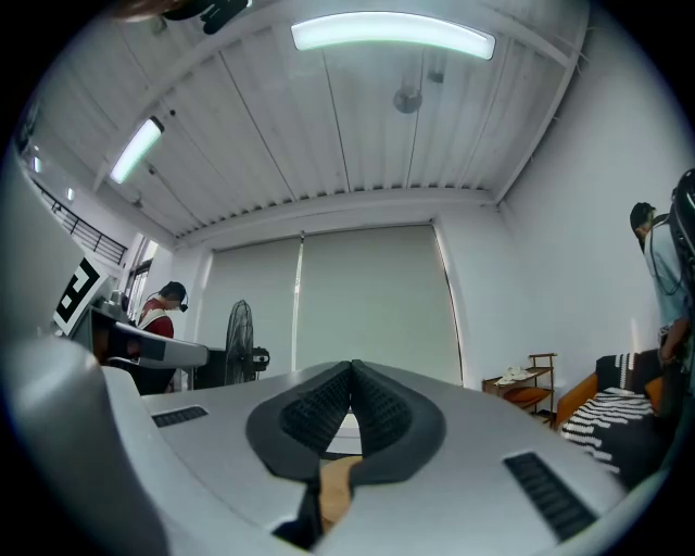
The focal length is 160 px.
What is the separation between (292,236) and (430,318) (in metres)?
2.22

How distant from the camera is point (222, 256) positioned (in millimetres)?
2555

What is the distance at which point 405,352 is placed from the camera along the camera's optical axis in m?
1.75

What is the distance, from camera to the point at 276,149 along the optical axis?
1.45 m

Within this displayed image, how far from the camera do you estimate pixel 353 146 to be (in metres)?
1.49

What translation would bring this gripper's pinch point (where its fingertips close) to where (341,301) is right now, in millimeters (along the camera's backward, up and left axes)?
(-1913, -248, 74)

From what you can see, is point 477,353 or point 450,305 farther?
point 450,305

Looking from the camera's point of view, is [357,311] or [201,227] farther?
[201,227]

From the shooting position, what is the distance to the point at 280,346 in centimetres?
198.1

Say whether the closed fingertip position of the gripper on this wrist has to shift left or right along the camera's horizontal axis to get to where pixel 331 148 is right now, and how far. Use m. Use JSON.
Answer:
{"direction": "left", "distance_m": 0.170}

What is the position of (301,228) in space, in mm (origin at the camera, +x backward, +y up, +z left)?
(-2309, 714, 686)

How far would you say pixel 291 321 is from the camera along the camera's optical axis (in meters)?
2.05

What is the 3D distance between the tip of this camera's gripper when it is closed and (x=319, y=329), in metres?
1.98

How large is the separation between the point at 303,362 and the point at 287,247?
1.63 m

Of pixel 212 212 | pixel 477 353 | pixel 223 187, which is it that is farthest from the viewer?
pixel 212 212

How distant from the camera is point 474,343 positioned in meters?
1.46

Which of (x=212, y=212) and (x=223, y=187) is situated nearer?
(x=223, y=187)

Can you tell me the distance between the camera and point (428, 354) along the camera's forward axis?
66.96 inches

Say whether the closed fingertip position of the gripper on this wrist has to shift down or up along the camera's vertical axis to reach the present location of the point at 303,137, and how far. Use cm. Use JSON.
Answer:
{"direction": "up", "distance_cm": 150.4}

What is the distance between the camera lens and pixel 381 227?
87.27 inches

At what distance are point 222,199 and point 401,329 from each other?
120.60 inches

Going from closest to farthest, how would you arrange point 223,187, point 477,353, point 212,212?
1. point 477,353
2. point 223,187
3. point 212,212

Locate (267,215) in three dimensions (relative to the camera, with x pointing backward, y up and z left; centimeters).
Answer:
(-218.9, 90.5, 117.9)

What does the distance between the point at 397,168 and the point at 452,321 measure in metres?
1.97

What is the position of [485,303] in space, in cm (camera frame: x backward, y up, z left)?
(-155.4, -30.4, -158.5)

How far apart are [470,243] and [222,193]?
3446mm

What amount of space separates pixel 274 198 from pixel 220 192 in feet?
2.64
